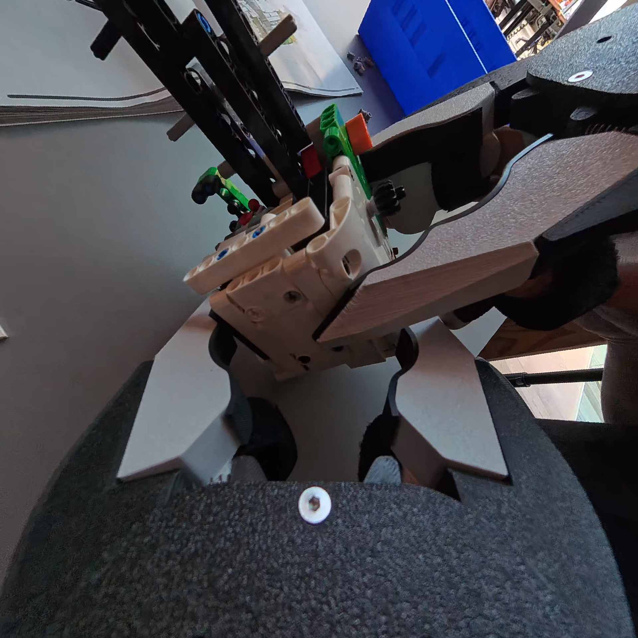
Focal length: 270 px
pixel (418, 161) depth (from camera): 5 in.
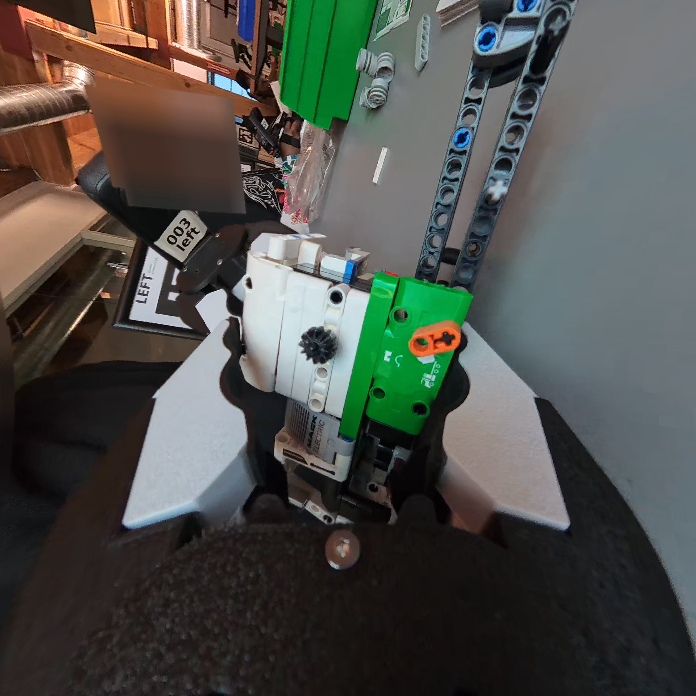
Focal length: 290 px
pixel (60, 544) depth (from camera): 2 in.
